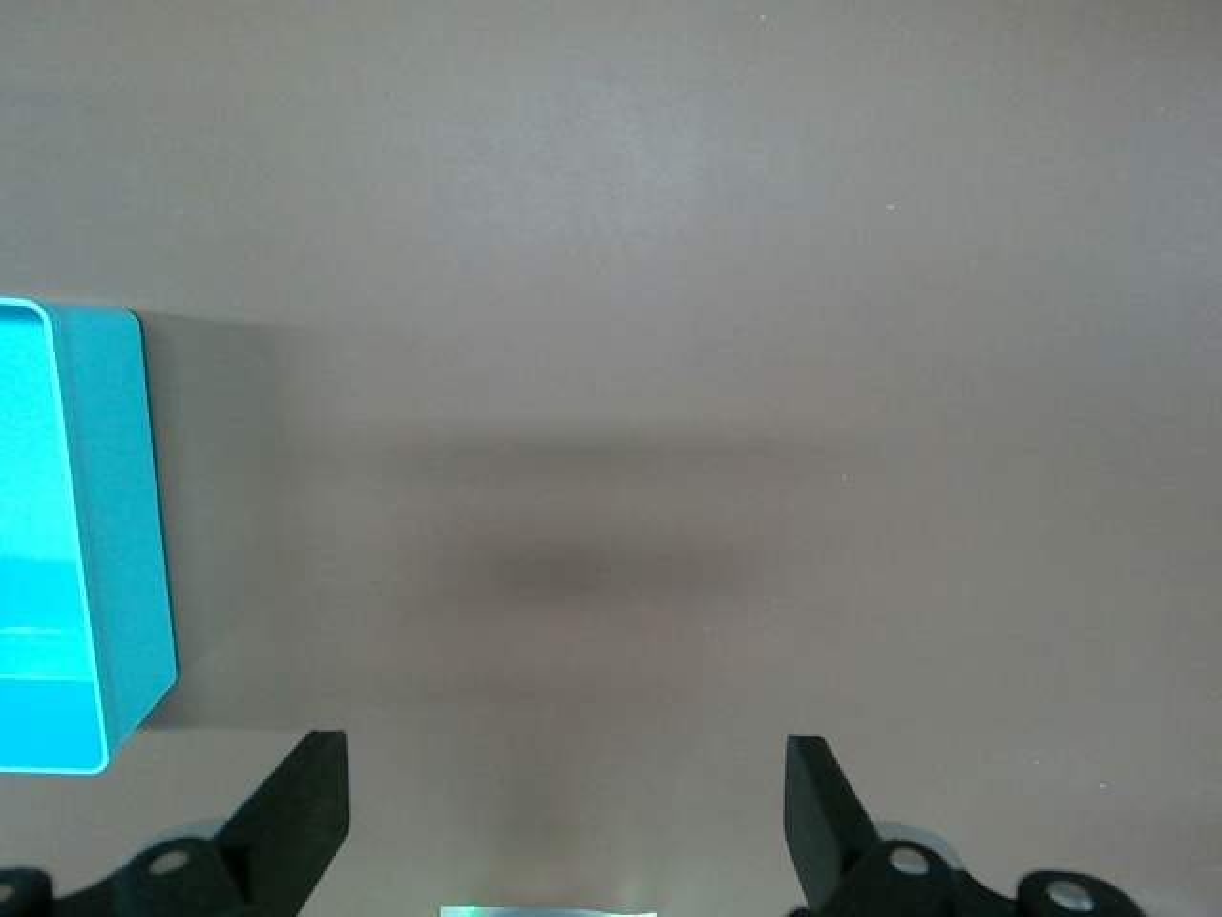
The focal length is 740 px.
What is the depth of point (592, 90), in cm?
48.6
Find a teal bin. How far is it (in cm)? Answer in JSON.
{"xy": [83, 535], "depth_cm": 47.2}
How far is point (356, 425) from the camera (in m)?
0.548
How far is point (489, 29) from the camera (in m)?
0.476
